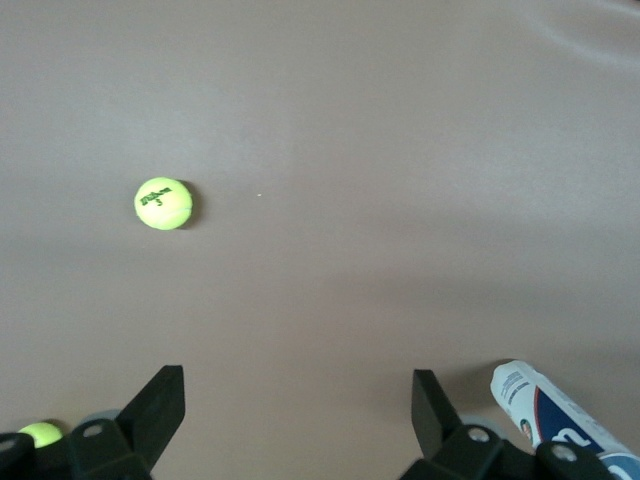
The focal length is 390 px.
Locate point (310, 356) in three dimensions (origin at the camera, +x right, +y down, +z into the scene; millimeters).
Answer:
(-19, 167, 578)

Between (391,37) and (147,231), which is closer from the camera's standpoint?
(391,37)

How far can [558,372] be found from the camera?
0.583 meters

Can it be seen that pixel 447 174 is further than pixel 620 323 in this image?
No

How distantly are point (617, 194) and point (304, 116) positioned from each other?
450 millimetres

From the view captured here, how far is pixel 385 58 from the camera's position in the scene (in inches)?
20.06

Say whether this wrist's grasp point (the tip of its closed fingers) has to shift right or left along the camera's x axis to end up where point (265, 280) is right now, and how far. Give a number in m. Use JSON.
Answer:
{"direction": "left", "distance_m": 0.073}

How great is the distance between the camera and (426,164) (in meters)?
0.532

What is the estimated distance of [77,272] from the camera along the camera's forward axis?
1.830 ft

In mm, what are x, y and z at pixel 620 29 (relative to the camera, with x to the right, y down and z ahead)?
(388, -280, 504)

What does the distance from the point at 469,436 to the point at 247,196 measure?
472 millimetres

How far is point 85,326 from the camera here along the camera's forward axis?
57.1 cm

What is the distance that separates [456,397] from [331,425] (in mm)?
197

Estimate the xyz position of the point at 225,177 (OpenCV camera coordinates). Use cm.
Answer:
(-13.5, -9.2, 53.5)

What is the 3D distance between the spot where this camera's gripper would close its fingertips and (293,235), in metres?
0.393

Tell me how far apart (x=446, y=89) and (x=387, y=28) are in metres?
0.111

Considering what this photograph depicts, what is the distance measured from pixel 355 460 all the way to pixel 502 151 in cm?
51.3

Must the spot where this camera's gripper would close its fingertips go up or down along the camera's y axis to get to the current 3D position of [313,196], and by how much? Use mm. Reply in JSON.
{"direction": "up", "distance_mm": 129}

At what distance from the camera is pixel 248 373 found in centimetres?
58.3

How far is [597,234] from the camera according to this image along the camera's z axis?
0.548 m

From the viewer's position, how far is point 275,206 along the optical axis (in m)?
0.542

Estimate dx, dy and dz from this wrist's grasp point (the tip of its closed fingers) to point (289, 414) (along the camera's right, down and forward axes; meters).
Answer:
(-0.041, 0.199, 0.429)

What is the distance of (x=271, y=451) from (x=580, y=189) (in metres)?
0.600

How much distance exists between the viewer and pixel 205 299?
564 millimetres

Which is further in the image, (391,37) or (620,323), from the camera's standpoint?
(620,323)
